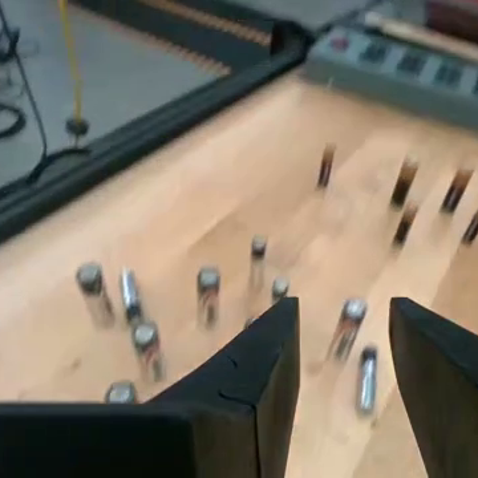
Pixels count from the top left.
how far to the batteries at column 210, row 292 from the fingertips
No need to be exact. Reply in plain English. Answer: The separation between the fingertips and the batteries at column 210, row 292 measures 17 centimeters.
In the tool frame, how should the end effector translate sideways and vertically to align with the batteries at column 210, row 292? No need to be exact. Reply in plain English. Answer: To center the batteries at column 210, row 292 on the tool axis, the gripper moves 7 centimeters left and 6 centimeters down.
